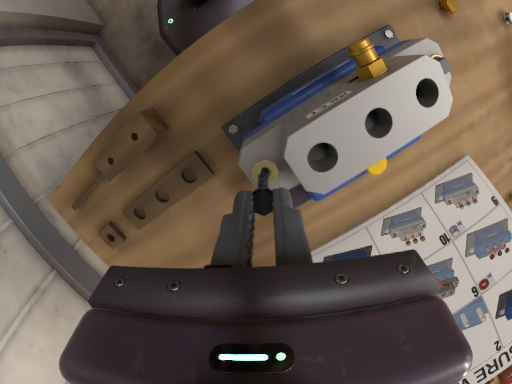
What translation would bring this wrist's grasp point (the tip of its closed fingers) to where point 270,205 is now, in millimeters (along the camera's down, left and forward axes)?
(1, -4, -8)

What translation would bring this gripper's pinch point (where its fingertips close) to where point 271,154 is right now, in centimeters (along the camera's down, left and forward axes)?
(-3.8, -0.8, 4.2)

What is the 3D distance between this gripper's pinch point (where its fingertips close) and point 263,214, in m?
0.009

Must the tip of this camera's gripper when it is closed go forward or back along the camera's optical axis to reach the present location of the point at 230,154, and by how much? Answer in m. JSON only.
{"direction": "forward", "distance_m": 0.150}

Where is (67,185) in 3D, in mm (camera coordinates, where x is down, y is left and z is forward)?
(-11, 320, 340)

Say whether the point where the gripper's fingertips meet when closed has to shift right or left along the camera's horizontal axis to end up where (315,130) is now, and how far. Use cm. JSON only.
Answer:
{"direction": "right", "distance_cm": 3.3}

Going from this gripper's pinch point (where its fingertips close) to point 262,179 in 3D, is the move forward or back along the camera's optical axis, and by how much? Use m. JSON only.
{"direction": "forward", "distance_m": 0.022}

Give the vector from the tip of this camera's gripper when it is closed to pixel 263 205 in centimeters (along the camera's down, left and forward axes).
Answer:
(0.1, 0.0, -0.8)

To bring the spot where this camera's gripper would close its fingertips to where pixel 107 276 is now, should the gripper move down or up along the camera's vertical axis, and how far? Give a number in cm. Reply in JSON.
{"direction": "down", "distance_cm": 2.3}

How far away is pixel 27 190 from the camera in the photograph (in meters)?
0.417

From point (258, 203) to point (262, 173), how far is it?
0.047 meters

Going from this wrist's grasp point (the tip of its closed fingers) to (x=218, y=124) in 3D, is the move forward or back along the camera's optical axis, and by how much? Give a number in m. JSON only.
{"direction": "forward", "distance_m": 0.133}

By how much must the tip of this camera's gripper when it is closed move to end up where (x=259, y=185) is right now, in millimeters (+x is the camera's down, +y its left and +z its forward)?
(-12, 2, 15)

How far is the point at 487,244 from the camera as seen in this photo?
0.755 ft

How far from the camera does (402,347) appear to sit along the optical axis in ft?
0.138

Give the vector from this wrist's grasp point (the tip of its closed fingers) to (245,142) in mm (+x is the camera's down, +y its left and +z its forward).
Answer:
(-50, 14, 53)

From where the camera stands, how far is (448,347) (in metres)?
0.038

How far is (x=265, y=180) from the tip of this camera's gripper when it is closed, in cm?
2.6
